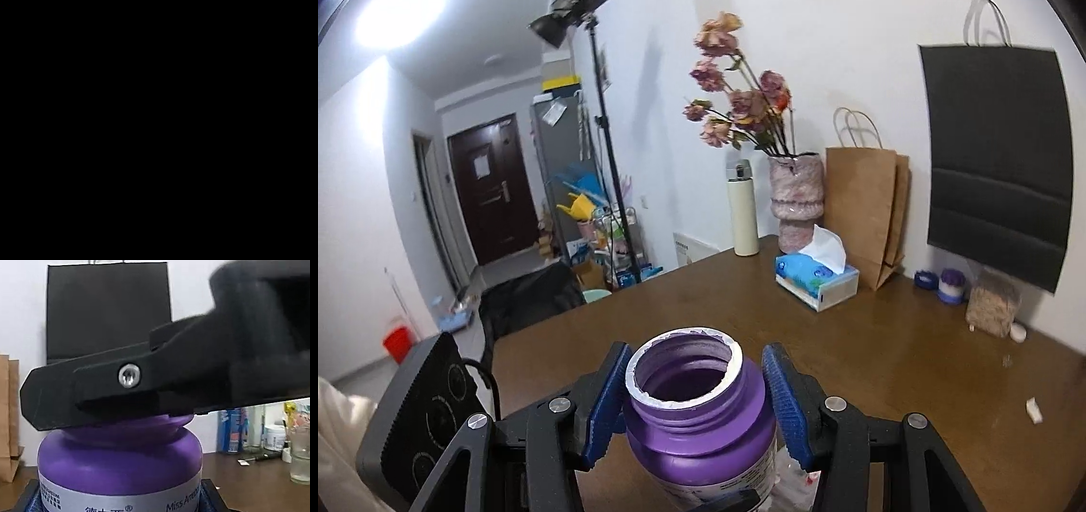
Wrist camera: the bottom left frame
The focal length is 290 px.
**the point at (x=221, y=491) vs the point at (x=63, y=489), which is further away**
the point at (x=221, y=491)

**What distance separates the point at (x=46, y=451) from the point at (x=136, y=438)?**
3.3 centimetres

**Estimate depth: the point at (x=96, y=267).**
54.1 centimetres

**With the point at (x=90, y=409) as zero, what's the depth of the point at (x=46, y=451)?**
2.1 centimetres

**Find the depth of the point at (x=136, y=438).**
8.3 centimetres

**depth from camera for the point at (x=145, y=496)**
8.0 centimetres

